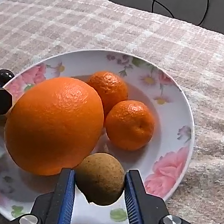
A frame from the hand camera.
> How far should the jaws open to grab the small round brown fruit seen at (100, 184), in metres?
0.024
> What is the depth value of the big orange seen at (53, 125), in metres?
0.142
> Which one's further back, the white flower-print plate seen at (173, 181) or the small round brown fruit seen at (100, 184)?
white flower-print plate
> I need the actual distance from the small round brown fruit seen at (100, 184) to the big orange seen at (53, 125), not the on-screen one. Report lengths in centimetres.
5.0
